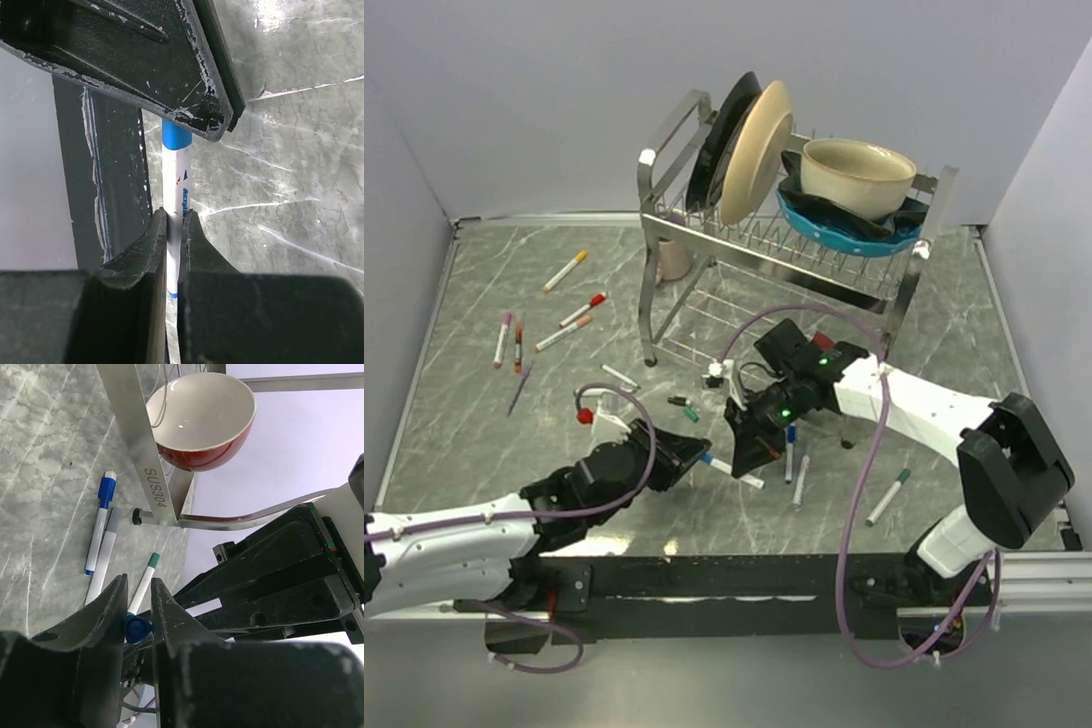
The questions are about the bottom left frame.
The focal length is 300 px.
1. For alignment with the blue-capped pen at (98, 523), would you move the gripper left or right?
For the blue-capped pen at (98, 523), it's left.
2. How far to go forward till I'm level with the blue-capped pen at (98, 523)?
13.6 centimeters ahead.
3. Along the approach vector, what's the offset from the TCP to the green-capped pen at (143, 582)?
Approx. 17.1 centimeters.
